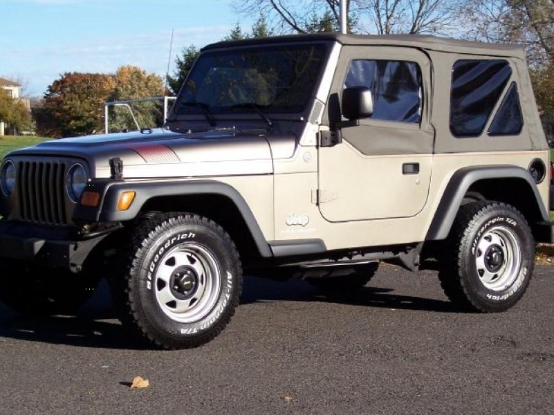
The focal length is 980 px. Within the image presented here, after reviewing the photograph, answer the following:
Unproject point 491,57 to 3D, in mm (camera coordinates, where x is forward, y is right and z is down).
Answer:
(8107, 1790, -1251)

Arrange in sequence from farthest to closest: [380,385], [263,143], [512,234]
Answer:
[512,234] → [263,143] → [380,385]

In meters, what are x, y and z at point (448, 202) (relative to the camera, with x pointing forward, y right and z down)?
(7.52, 1.33, -0.04)

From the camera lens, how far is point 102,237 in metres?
6.26

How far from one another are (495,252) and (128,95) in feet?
181

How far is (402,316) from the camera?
25.1ft

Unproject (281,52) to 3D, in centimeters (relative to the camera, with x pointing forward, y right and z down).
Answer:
(737, 3, -117)

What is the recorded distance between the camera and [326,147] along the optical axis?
687cm

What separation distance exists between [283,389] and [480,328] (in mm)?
2292

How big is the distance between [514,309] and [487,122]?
1.55m

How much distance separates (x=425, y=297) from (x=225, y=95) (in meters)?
2.57

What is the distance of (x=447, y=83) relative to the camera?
25.4ft

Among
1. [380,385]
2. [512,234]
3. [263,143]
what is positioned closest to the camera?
[380,385]

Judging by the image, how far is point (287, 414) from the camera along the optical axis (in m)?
4.95

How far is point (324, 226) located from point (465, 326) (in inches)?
53.7

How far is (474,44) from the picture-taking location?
802cm

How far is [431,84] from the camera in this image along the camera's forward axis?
25.0 ft

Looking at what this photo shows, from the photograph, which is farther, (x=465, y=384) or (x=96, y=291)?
(x=96, y=291)

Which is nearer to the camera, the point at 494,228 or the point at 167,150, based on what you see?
the point at 167,150

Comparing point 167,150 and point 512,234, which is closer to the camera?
point 167,150

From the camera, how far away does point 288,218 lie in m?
6.72

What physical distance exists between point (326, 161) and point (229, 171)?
79 centimetres

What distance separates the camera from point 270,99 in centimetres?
719
